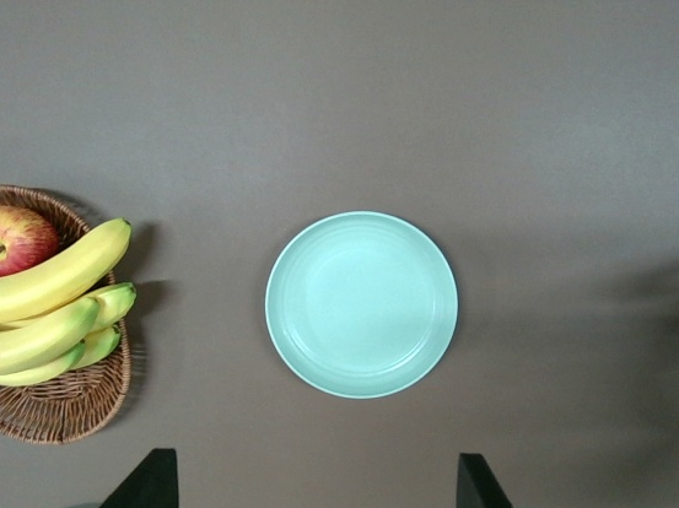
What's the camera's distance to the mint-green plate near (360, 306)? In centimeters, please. 51.5 cm
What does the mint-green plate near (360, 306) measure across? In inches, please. 7.9 in
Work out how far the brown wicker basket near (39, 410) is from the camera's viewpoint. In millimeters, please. 536 mm
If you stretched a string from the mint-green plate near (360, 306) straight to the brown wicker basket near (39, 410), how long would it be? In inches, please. 15.1 in
